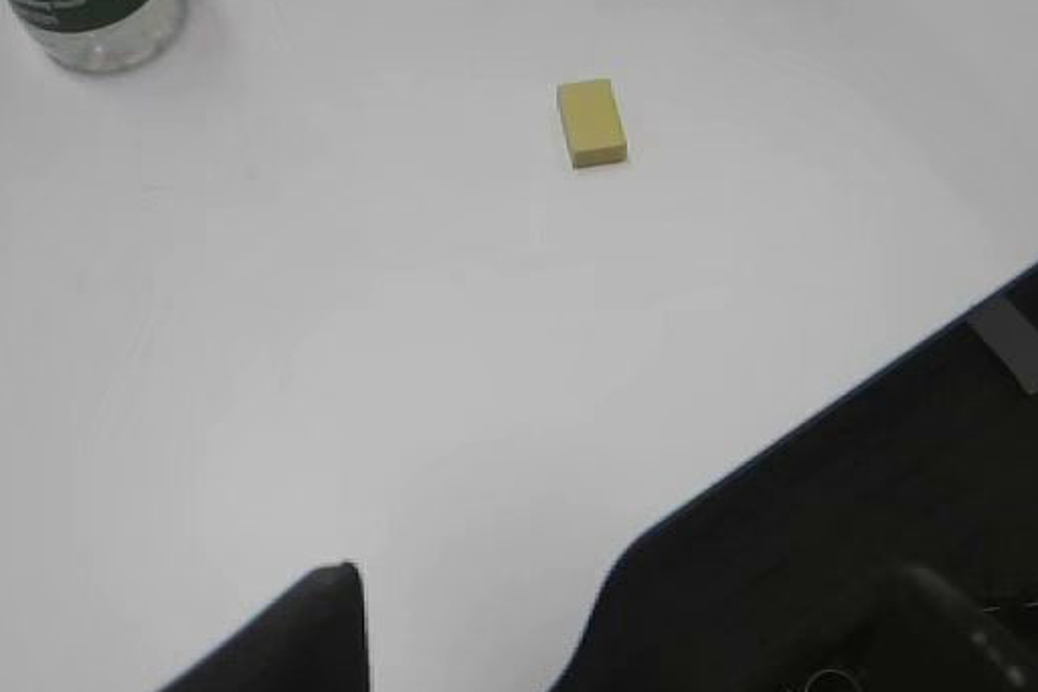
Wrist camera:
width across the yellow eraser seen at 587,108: 20 millimeters
